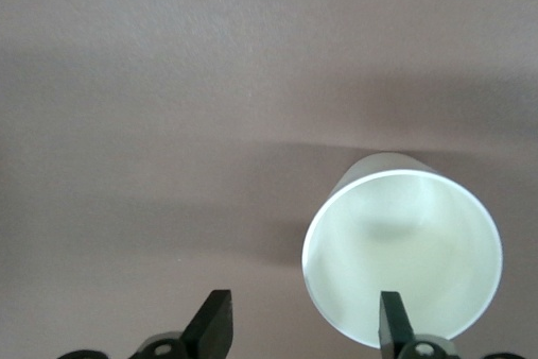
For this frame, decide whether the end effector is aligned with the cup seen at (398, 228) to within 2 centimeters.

no

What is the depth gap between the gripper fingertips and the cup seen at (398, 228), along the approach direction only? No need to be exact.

3 inches

